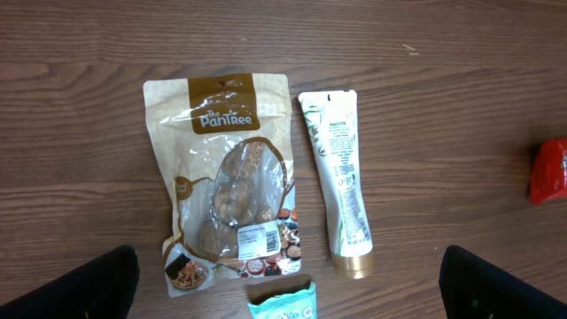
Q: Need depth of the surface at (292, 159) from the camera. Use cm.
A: approx. 33.1 cm
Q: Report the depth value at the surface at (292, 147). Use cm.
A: approx. 34.2 cm
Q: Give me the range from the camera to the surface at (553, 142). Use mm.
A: approx. 376 mm
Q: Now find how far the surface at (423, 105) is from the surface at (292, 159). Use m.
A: approx. 0.192 m
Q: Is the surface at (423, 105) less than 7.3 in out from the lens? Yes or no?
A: no
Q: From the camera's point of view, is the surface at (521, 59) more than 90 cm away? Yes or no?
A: no
